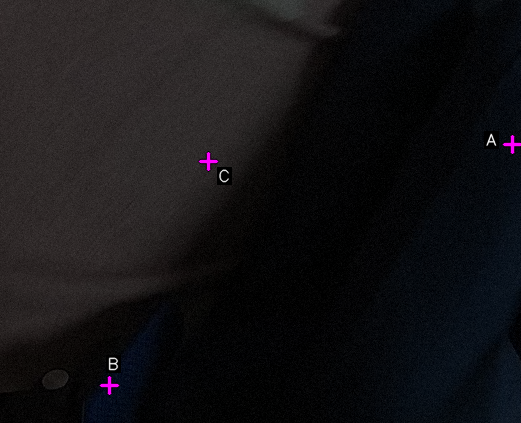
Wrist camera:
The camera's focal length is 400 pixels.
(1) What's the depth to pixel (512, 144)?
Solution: 3.8 inches.
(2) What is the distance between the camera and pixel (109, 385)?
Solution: 3.1 inches.
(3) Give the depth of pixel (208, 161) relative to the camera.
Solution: 5.0 inches.
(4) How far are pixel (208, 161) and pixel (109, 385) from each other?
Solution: 2.9 inches.
